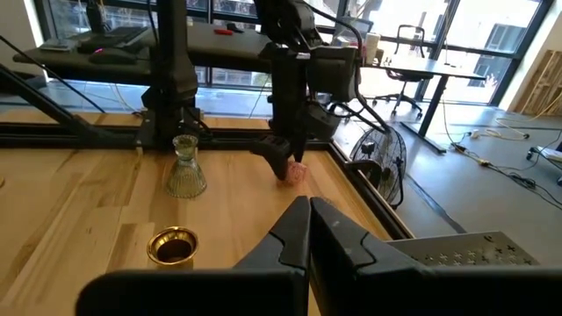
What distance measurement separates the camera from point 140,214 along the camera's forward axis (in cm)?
42.5

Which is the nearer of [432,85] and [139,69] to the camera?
[139,69]

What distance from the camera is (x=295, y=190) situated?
21.02 inches

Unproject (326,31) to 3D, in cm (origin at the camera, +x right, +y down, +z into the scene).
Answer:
(47.7, -153.4, 342.1)

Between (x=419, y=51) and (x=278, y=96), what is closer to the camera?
(x=278, y=96)

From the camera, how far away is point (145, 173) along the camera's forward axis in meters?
0.516

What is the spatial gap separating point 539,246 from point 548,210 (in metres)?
0.625

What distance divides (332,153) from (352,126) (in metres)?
2.690

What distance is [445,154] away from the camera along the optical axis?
9.794 ft

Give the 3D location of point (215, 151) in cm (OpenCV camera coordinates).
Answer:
(-15.4, -1.5, 61.9)

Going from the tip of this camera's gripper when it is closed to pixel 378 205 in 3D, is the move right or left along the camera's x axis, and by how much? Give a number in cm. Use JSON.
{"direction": "right", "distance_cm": 15.6}

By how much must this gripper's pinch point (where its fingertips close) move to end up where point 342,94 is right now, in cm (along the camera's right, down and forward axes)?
(6.8, -10.8, 28.8)

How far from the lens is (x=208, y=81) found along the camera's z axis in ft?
11.645

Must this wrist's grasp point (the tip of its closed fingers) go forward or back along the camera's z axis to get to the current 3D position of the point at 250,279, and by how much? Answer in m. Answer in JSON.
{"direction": "back", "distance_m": 0.075}

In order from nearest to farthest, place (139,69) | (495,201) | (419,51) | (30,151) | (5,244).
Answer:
(5,244) < (30,151) < (139,69) < (495,201) < (419,51)

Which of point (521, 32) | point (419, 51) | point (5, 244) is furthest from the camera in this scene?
point (521, 32)

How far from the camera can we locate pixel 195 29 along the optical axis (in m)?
1.191

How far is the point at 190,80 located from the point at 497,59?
542.2 cm

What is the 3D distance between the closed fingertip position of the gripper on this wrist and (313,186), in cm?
45.2

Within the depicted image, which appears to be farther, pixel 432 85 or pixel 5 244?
pixel 432 85

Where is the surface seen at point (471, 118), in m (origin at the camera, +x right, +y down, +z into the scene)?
(2.734, -0.582, 4.169)

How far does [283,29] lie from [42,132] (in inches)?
20.57

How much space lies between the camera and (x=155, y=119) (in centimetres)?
57.0

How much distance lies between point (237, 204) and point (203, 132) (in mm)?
232

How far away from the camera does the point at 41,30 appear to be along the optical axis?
2.959m

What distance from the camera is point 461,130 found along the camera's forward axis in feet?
11.942

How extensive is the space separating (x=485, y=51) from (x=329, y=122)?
16.731 ft
